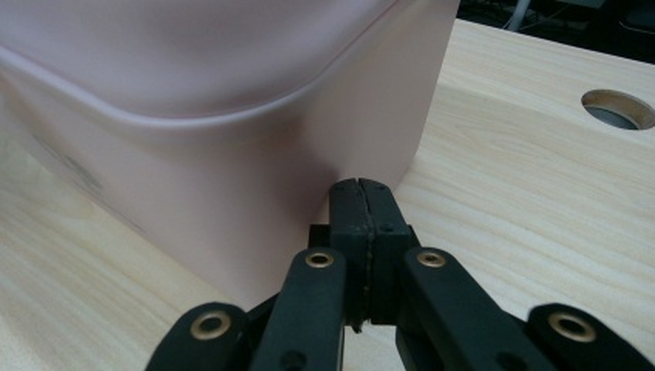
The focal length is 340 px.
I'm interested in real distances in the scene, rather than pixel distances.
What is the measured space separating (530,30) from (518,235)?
1747 millimetres

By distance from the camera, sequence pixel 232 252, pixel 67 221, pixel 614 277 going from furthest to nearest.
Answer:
pixel 67 221, pixel 614 277, pixel 232 252

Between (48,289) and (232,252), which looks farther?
(48,289)

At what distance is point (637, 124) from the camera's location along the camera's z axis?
9.86 inches

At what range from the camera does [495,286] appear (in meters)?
0.167

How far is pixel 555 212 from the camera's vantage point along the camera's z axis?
19.5 cm

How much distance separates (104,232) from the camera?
0.627 feet

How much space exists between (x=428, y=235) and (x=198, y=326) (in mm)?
151

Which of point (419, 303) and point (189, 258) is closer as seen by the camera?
point (419, 303)

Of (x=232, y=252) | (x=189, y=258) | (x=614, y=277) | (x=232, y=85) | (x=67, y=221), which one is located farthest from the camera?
(x=67, y=221)

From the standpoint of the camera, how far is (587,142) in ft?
0.759

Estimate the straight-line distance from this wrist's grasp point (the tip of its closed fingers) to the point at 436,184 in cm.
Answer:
11.4

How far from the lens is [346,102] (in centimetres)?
8.5

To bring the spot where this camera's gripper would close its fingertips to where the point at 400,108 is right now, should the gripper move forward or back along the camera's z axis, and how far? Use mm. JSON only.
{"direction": "forward", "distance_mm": 25}

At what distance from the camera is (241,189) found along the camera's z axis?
7.8 cm

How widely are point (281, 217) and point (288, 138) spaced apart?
2.6 centimetres

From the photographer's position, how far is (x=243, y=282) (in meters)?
0.123

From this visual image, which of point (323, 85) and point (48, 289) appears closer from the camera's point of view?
point (323, 85)

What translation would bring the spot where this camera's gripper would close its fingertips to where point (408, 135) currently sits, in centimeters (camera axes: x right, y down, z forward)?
(3.4, -3.3, 6.3)

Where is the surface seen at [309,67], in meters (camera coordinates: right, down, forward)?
(-0.004, -0.024, 0.069)

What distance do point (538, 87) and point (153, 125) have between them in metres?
0.302

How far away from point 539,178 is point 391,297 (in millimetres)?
180

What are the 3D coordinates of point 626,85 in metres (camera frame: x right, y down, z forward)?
(0.244, -0.081, 0.272)

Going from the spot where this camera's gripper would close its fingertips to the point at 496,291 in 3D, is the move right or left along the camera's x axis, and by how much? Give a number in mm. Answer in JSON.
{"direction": "right", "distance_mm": 75}

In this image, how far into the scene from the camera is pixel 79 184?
0.190m

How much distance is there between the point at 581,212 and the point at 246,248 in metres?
0.198

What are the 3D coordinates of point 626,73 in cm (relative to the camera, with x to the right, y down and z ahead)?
(25.5, -9.5, 28.4)
